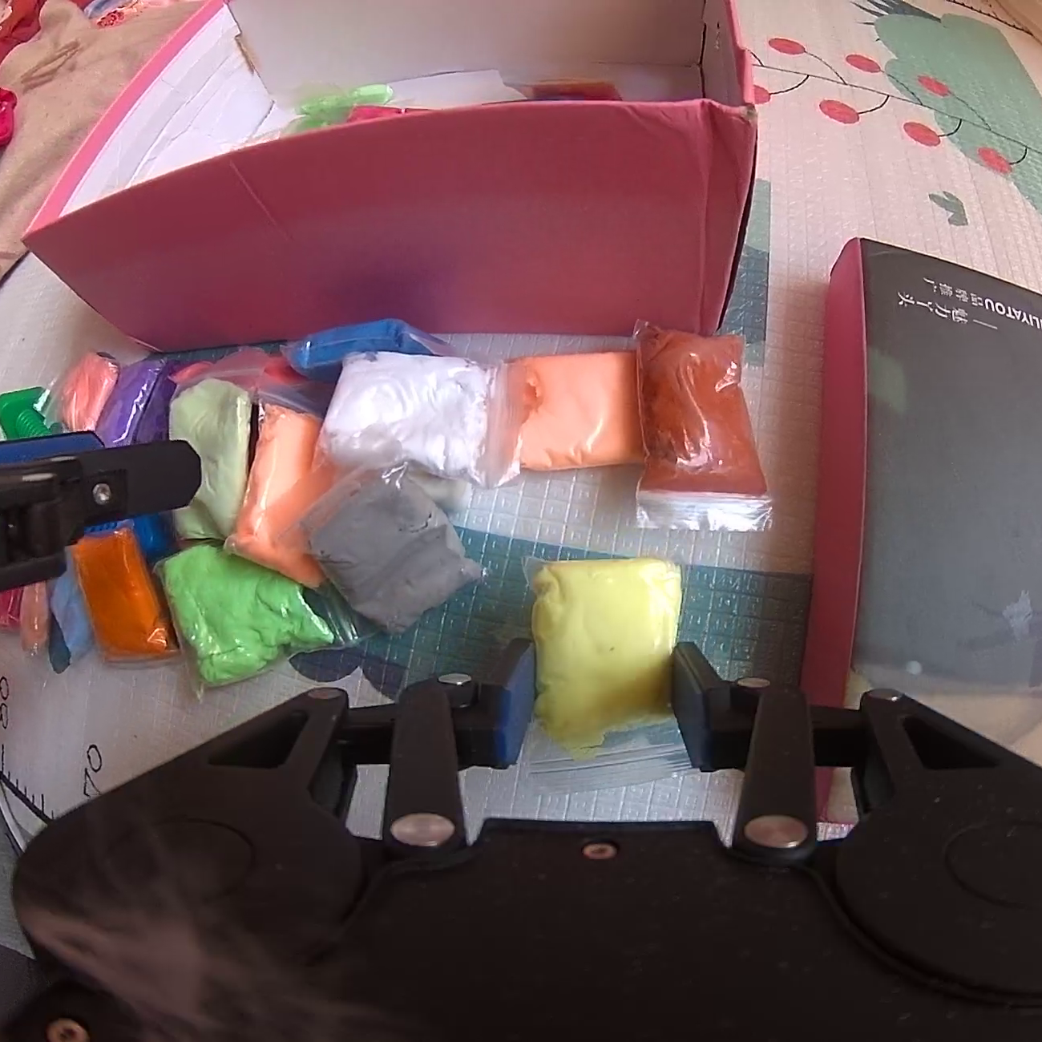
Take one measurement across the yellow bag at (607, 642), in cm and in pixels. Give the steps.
Real size ≈ 4.3 cm
Endpoints: (605, 559), (610, 731)
Size in the image = √((610 - 605)² + (731 - 559)²) = 172 px
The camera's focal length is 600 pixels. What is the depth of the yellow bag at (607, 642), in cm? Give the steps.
Depth = focal length · real size / size in the image = 600 · 4.3 / 172 = 15.0 cm
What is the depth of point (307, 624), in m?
0.192
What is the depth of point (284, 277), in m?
0.187
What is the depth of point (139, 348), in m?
0.241
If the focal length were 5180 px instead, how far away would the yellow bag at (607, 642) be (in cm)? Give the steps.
Depth = focal length · real size / size in the image = 5180 · 4.3 / 172 = 129.5 cm
